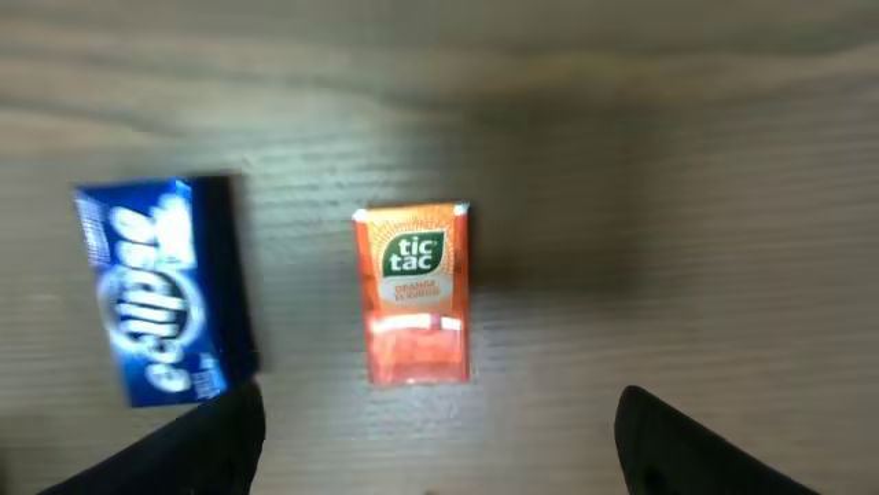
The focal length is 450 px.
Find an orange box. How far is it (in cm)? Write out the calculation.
Pixel: (409, 235)
Edges: (410, 206), (417, 382)
Size in pixels = sqrt((417 - 410)**2 + (382 - 206)**2) = 176 px
Physical size ~ 6.7 cm
Distance = focal length * physical size / size in pixels = 450 * 6.7 / 176 = 17.1 cm
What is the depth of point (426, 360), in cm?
16.9
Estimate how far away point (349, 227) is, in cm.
17.1
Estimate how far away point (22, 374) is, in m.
0.178
